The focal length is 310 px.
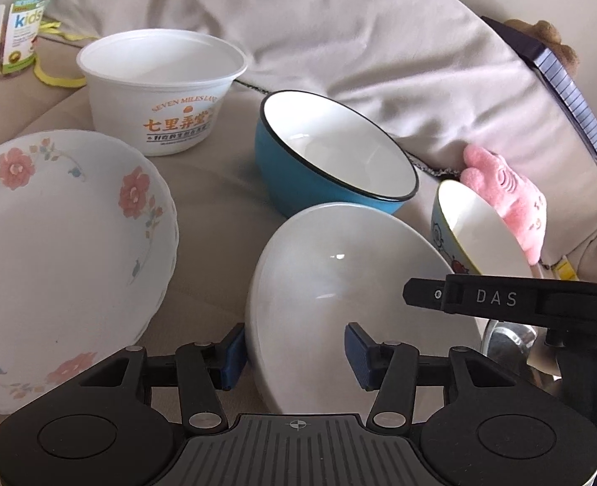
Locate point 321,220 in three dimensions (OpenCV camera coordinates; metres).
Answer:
(0.012, -0.012, 0.168)

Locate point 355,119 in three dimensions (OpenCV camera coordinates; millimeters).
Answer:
(55, -119, 282)

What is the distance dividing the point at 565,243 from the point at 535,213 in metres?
0.30

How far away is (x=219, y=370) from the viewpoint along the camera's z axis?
0.283 feet

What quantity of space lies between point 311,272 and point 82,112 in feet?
0.92

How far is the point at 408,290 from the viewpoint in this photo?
0.16m

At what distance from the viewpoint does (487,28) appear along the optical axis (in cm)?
33.9

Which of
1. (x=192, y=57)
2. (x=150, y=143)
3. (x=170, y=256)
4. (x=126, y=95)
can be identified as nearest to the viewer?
(x=170, y=256)

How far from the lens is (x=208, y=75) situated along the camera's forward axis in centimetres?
25.4

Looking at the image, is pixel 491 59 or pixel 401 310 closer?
pixel 401 310

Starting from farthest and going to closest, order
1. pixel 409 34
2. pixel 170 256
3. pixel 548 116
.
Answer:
pixel 548 116, pixel 409 34, pixel 170 256

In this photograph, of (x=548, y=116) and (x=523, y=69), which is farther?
(x=548, y=116)

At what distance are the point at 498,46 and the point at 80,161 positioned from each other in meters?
0.56

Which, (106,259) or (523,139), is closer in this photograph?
(106,259)

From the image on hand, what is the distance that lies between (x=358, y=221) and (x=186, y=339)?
120 mm

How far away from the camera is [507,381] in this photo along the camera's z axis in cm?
6.6

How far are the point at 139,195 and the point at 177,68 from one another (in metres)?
0.17

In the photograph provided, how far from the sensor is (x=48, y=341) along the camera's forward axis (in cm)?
12.3

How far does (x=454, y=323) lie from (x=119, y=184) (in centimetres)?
23.5

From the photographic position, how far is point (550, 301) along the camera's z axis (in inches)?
3.55

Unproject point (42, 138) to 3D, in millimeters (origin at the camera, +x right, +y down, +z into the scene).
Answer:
(-184, -77, 159)

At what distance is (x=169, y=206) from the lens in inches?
6.46

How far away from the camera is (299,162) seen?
0.19 m
